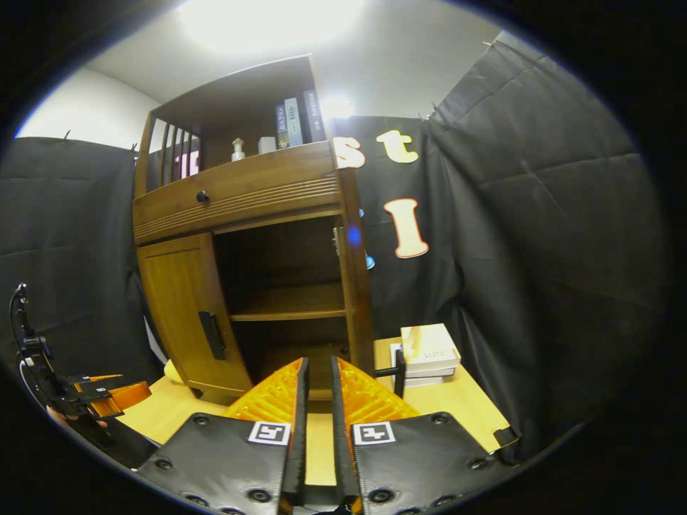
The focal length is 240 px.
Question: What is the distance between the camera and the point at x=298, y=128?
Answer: around 534 mm

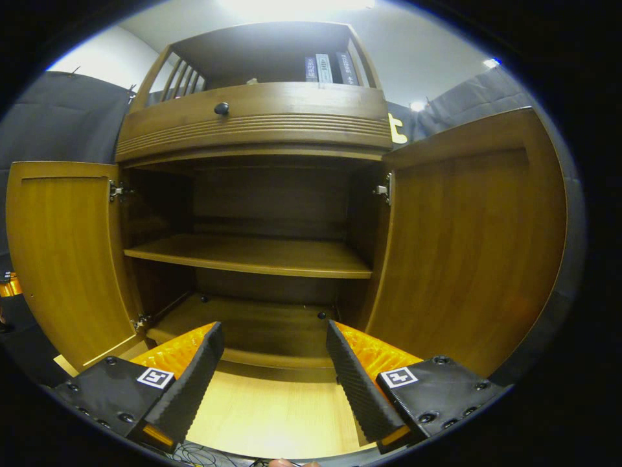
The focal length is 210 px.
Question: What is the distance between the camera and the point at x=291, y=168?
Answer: around 638 mm

